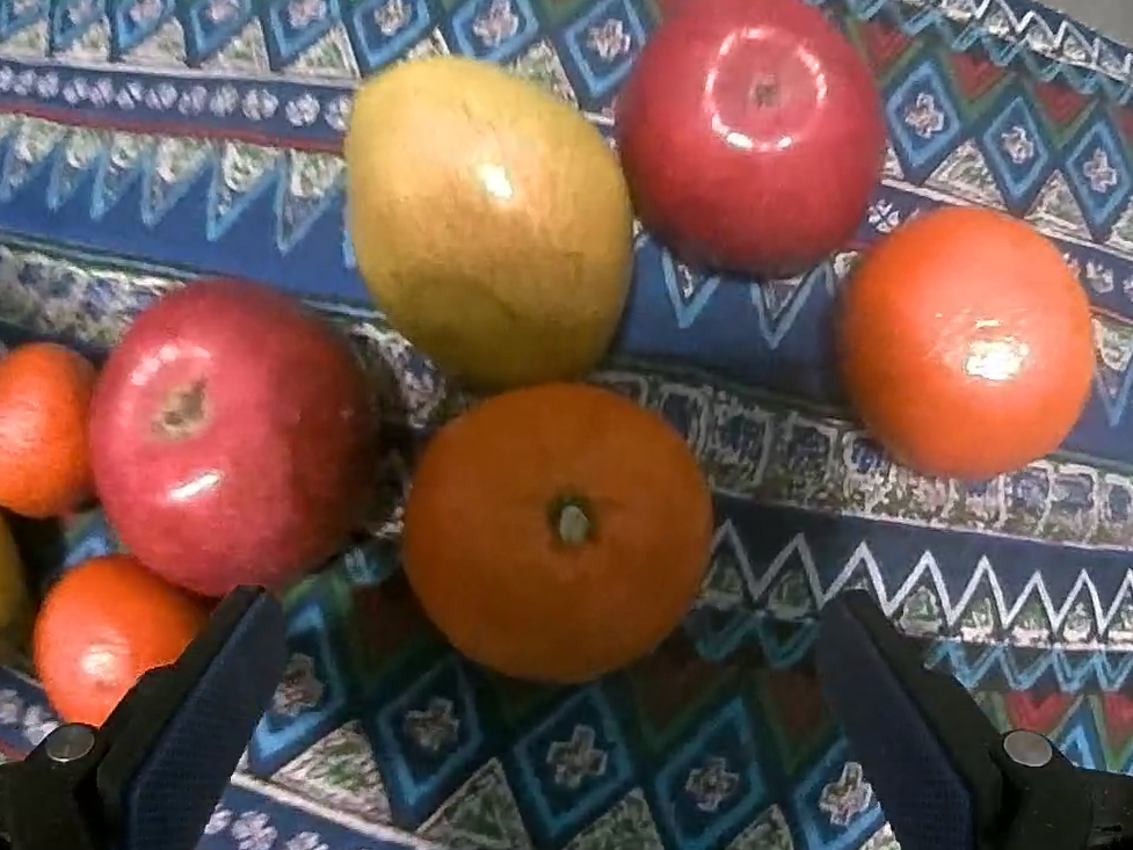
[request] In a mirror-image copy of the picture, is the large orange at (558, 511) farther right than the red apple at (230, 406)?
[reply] No.
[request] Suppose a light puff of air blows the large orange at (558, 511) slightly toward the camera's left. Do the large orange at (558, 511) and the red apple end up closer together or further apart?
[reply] Closer together.
